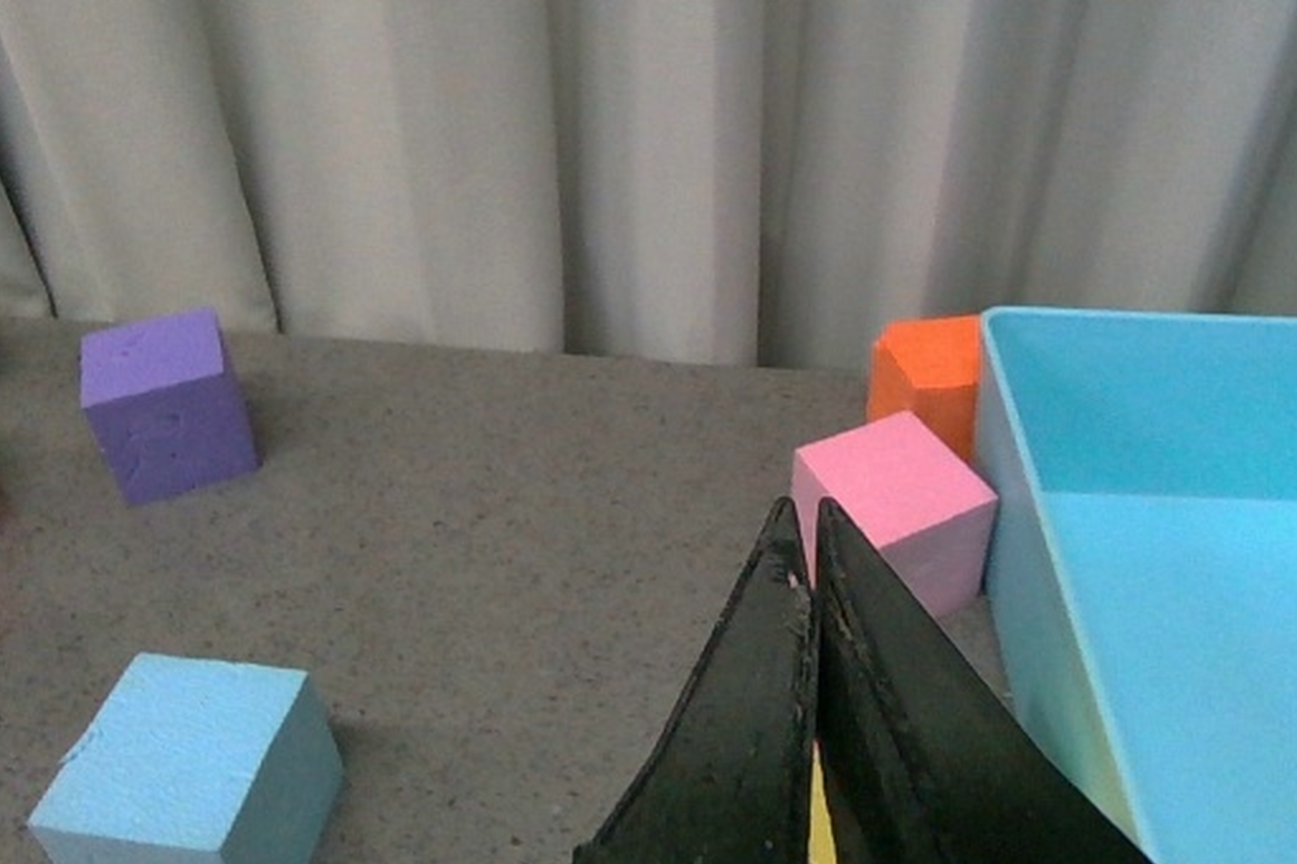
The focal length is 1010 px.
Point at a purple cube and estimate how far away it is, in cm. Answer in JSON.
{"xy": [165, 406], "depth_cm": 45.5}
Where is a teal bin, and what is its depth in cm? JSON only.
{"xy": [1250, 551], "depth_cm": 45.4}
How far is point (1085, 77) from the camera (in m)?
0.55
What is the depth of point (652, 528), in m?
0.47
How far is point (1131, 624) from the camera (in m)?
0.42
